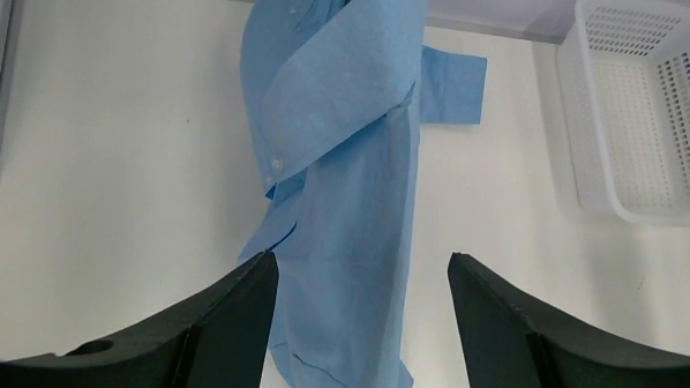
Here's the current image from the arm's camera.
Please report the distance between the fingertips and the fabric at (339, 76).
8.9 centimetres
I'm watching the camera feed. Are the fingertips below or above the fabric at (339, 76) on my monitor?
below
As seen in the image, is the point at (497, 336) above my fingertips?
no
